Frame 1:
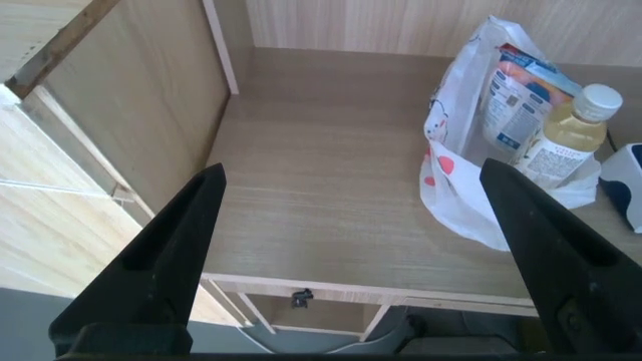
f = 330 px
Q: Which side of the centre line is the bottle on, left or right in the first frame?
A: right
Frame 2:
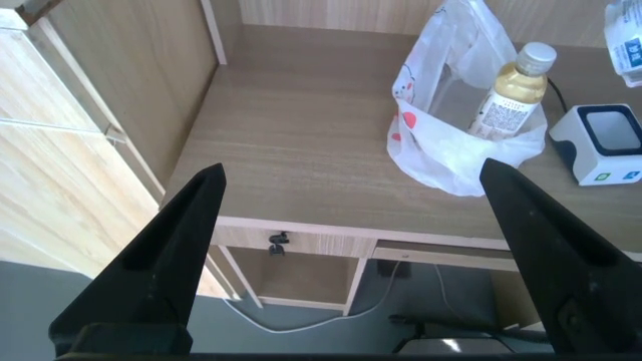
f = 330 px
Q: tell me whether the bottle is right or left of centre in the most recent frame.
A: right
